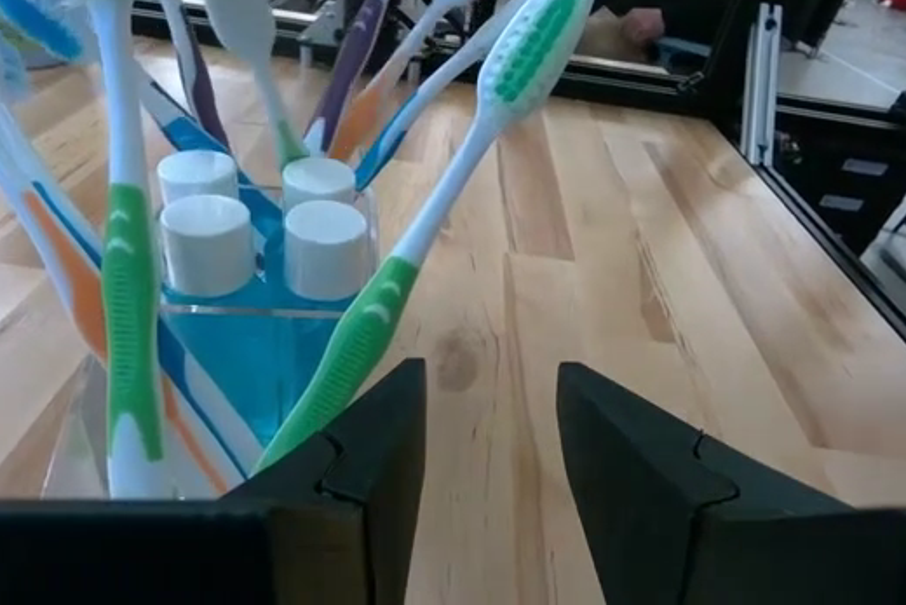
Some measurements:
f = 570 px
the pale green toothbrush at x=140, y=288 lateral side relative to the gripper: Left.
jaw tips to the pale green toothbrush at x=140, y=288 forward along the gripper's pointing direction: 0.017 metres.
gripper line to the pale green toothbrush at x=140, y=288, vertical (wrist cam): Up: 0.016 metres.
